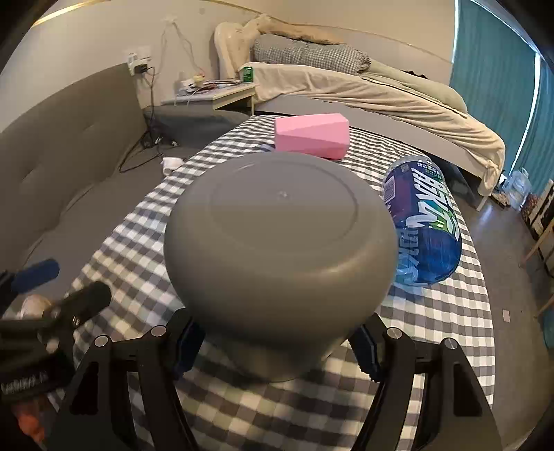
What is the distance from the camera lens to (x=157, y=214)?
0.636ft

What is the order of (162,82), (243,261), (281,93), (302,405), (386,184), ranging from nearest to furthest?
(243,261)
(302,405)
(386,184)
(162,82)
(281,93)

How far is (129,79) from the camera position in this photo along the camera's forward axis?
578 millimetres

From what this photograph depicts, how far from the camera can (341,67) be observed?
3.442 feet

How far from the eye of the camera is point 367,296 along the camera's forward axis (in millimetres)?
48

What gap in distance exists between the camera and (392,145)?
1.169ft

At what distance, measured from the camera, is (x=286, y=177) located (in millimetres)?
66

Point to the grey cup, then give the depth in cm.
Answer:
[280,243], 5.0 cm

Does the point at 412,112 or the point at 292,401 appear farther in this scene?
the point at 412,112

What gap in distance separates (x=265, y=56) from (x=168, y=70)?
0.728 metres

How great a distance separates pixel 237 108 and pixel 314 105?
0.483 meters

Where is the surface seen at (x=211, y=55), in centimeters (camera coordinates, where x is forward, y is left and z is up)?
(106.2, 45.6, 124.9)

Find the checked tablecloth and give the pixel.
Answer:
(433, 330)

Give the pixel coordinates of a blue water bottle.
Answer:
[424,222]

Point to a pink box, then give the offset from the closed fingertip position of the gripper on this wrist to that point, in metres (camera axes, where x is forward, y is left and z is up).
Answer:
(312, 135), offset (0.121, -0.044, 0.160)

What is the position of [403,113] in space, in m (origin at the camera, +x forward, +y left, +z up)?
(0.970, -0.762, 0.721)

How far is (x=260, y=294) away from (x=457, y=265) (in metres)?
0.148

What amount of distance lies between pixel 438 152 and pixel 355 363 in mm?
1455

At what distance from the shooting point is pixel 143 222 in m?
0.186

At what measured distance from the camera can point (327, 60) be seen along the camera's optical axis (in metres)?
1.051

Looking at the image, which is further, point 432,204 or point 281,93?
point 281,93
